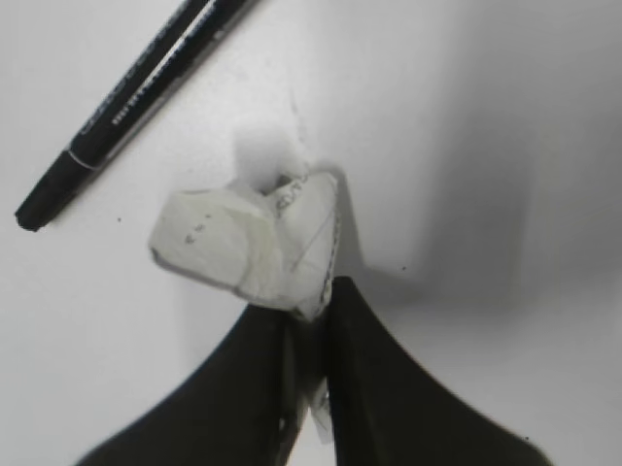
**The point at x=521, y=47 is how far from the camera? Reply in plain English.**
The distance from the camera to the point at x=521, y=47 is 3.9 in.

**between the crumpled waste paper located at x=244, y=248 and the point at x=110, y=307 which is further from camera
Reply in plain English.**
Looking at the crumpled waste paper located at x=244, y=248 and the point at x=110, y=307, the one further back is the point at x=110, y=307.

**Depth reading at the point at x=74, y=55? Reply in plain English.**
The camera sees the point at x=74, y=55 at a depth of 4.3 in.

